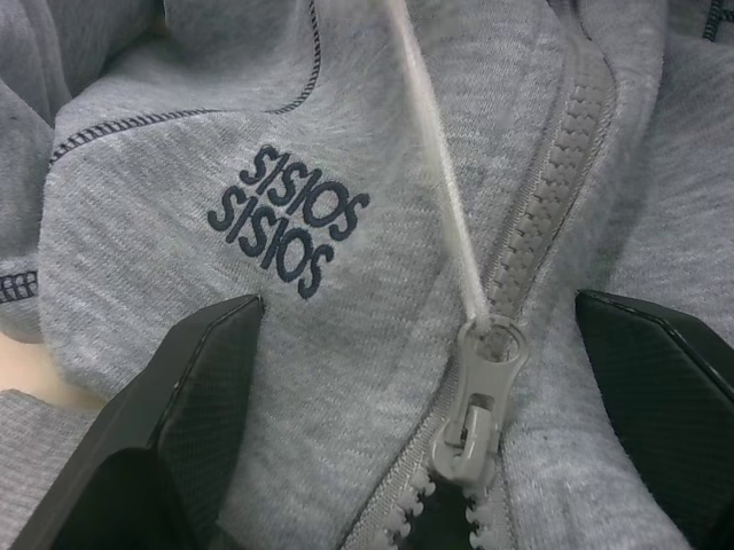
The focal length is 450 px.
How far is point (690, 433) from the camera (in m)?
0.071
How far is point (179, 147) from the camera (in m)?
0.111
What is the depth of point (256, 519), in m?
0.080
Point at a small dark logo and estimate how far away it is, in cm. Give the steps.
Position in the image: (325, 203)
Edge pixels: (259, 257), (312, 171)
Span in pixels = √((312 − 259)² + (257 − 171)²) = 101 px
True span ≈ 2.4 cm
Distance = focal length × true span ÷ span in pixels = 450 × 2.4 ÷ 101 = 10.7 cm
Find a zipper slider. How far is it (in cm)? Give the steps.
Position in the image: (462, 446)
Edge pixels: (460, 484), (500, 316)
Span in pixels = √((500 − 460)² + (484 − 316)²) = 173 px
True span ≈ 2.9 cm
Distance = focal length × true span ÷ span in pixels = 450 × 2.9 ÷ 173 = 7.5 cm
